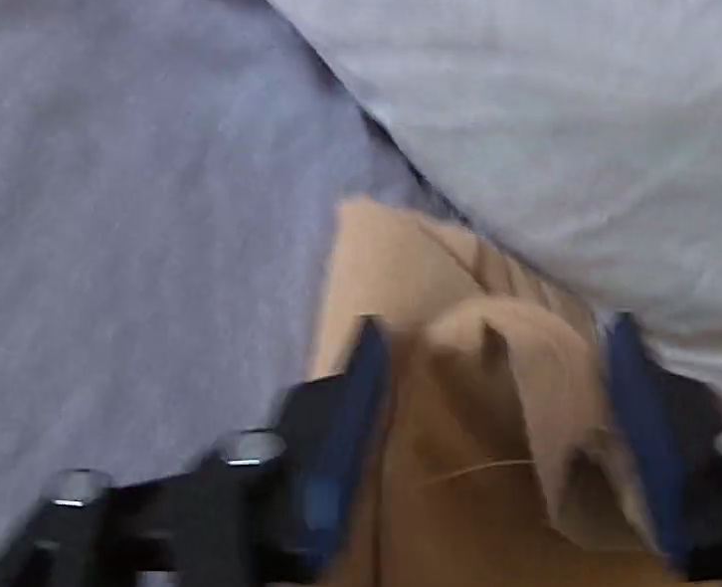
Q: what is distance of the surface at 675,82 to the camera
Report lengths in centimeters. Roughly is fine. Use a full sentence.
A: From where the picture was taken, the surface at 675,82 is about 15 cm away.
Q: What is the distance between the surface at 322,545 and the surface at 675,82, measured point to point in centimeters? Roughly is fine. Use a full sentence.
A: From the surface at 322,545 to the surface at 675,82 it is 15 cm.
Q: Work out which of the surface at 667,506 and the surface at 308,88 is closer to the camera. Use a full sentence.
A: In the comparison between the surface at 667,506 and the surface at 308,88, the closer to the camera is the surface at 667,506.
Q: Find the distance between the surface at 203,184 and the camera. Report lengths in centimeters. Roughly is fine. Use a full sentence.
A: In this image, the depth of the surface at 203,184 is roughly 12 cm.
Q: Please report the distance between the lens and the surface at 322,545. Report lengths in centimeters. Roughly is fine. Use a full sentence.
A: Along the camera's viewing axis, the surface at 322,545 is 7 cm out.
